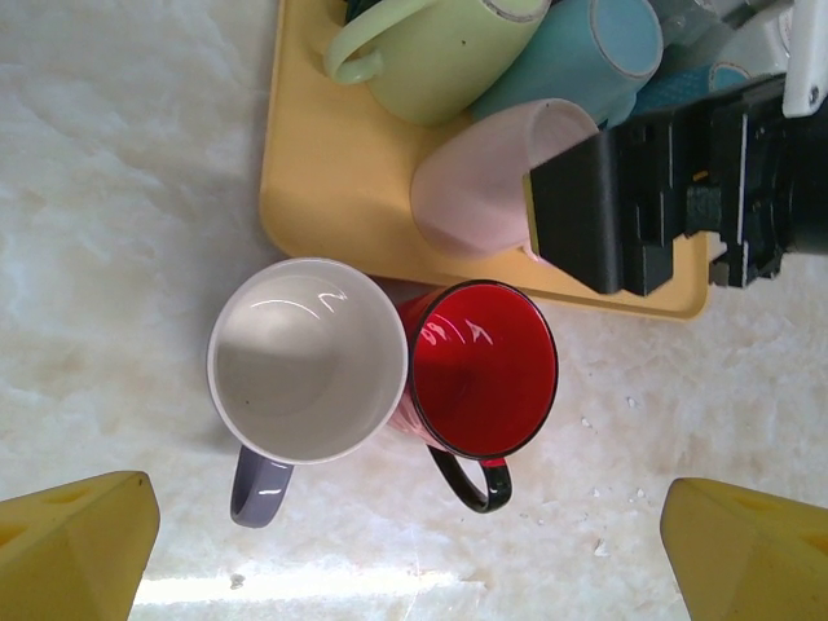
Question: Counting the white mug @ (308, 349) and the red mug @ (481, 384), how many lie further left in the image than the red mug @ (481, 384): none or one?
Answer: one

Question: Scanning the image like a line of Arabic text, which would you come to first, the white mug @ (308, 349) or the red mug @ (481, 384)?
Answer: the red mug

